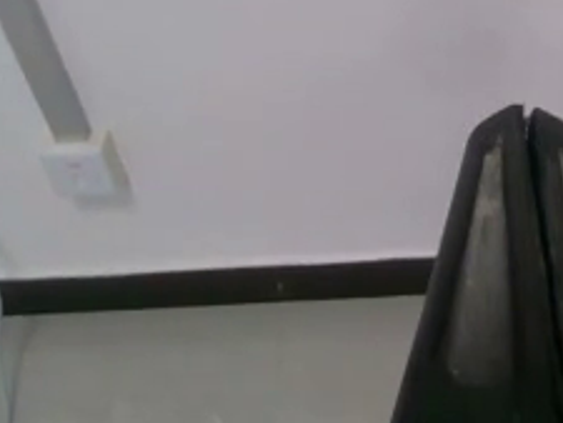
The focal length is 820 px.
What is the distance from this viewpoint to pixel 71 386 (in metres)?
1.270

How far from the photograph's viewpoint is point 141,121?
3.517 ft

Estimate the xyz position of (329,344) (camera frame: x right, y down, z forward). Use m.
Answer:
(0.074, 0.194, 1.228)

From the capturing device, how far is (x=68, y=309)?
134.4 centimetres

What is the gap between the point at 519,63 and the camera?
3.090ft

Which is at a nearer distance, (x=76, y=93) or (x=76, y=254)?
(x=76, y=93)

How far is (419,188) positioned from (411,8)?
28.5cm

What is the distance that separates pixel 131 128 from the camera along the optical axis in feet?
3.556

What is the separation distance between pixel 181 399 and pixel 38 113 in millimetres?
436

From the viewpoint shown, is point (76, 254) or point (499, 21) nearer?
point (499, 21)

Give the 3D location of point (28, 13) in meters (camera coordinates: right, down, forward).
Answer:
(-0.268, -0.217, 0.962)

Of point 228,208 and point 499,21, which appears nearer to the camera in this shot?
point 499,21

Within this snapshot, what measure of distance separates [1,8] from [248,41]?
0.848 ft

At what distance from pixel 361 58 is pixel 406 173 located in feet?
0.636

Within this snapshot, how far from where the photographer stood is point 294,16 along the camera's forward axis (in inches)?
36.81

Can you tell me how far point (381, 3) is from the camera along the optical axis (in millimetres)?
910

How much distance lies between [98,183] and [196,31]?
0.263 m

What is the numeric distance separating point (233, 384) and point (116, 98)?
437 mm

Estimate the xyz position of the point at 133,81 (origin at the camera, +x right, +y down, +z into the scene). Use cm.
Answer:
(-16.8, -15.5, 102.7)

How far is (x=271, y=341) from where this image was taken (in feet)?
4.102

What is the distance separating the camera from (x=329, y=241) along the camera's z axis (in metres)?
1.201
